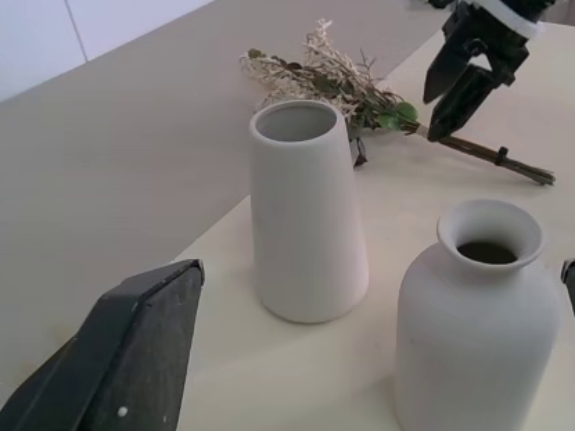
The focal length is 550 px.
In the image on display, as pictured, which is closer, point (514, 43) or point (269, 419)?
point (269, 419)

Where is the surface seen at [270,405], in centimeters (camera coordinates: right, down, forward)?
(-1.0, 11.5, 32.3)

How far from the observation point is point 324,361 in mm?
343

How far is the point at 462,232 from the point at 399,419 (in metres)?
0.119

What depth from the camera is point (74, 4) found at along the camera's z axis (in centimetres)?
75.8

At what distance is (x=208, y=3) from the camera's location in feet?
3.110

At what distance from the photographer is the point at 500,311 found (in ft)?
0.737

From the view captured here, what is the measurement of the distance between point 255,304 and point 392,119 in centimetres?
24.1

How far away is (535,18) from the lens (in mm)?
416

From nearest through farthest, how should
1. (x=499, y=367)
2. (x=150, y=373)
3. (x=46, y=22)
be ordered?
(x=150, y=373), (x=499, y=367), (x=46, y=22)

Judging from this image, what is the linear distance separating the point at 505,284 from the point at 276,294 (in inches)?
6.74

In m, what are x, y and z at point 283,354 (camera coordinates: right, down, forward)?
(-0.002, 0.091, 0.351)

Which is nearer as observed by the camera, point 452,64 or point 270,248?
point 270,248

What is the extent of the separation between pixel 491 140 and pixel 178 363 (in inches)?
19.19

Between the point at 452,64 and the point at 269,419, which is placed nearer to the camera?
the point at 269,419

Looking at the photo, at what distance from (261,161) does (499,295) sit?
0.150 m

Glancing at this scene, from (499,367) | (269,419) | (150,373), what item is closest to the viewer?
(150,373)

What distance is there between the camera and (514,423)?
26.3cm

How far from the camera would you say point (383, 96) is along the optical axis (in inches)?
20.74

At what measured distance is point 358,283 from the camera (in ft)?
1.221

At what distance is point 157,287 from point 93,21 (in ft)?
2.614

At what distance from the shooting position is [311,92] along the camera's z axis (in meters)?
0.537

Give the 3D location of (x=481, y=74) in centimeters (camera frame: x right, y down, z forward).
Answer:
(16.2, -11.8, 44.6)
